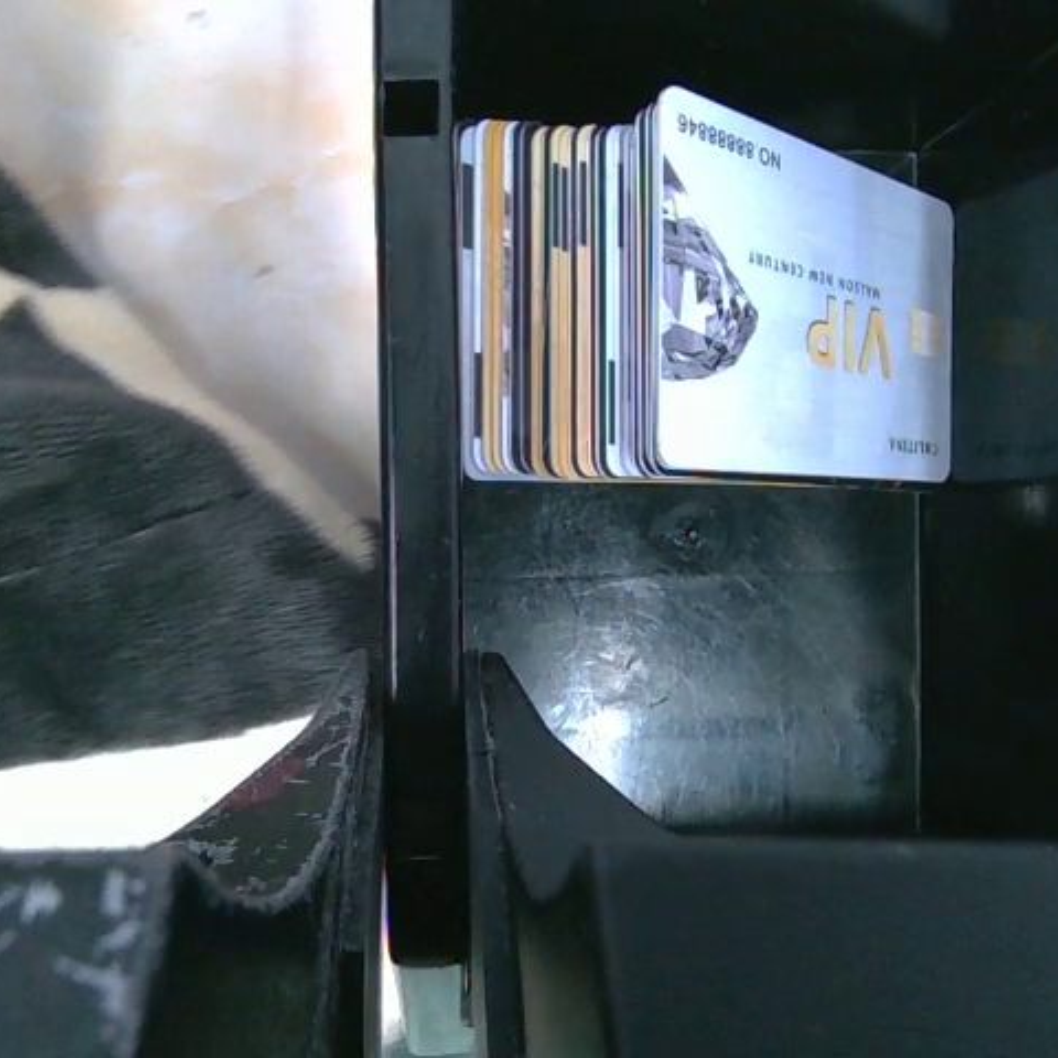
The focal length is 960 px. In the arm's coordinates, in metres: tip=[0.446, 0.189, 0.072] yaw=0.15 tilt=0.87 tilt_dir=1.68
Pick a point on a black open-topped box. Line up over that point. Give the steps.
Black open-topped box: at (986, 655)
Going straight down, the gripper lands at: (430, 633)
Offset right in the image: about 0.099 m
Offset up in the image: about 0.000 m
Image right, in the arm's axes = (cos(yaw), sin(yaw)) = (cos(0.15), sin(0.15)) = (0.989, 0.149)
Image up, in the arm's axes = (-sin(yaw), cos(yaw)) = (-0.149, 0.989)
Move = offset right * image right + offset up * image up = 0.099 * (0.989, 0.149) + 0.000 * (-0.149, 0.989) = (0.098, 0.015) m
New position = tip + move = (0.446, 0.189) + (0.098, 0.015) = (0.544, 0.204) m
Distance to move = sqrt(0.098^2 + 0.015^2) = 0.099 m
Lined up to begin with (within 0.02 m)? 0.099 >= 0.02, so no
